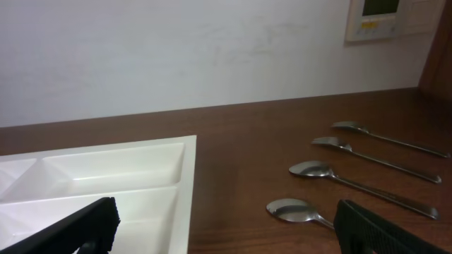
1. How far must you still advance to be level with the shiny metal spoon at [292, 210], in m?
Around 0.160 m to go.
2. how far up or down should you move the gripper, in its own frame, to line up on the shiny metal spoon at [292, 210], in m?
Move the gripper 0.159 m down.
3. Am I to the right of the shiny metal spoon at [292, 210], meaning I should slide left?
No.
